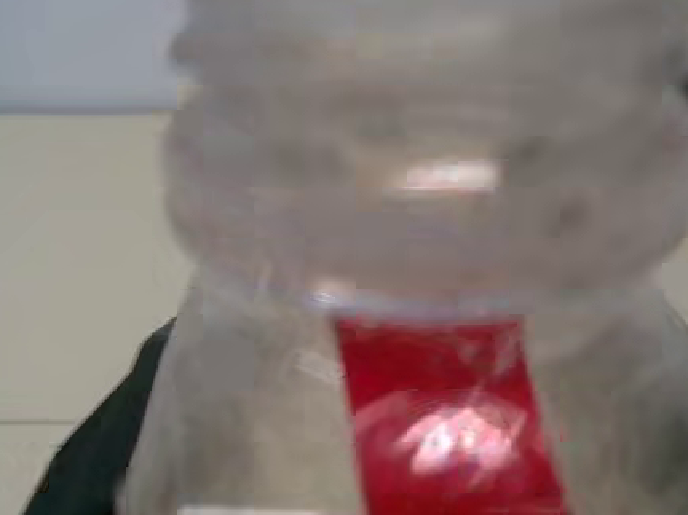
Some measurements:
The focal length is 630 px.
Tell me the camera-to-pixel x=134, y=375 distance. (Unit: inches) 3.5 in.
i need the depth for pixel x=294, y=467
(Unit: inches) 3.1 in.
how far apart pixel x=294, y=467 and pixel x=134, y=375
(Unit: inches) 1.1 in.
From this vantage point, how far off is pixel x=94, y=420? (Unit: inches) 2.9 in.
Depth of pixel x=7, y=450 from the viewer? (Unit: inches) 8.3 in.
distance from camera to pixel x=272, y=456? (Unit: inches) 3.2 in.
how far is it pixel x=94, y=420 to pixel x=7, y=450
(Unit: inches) 6.5 in.
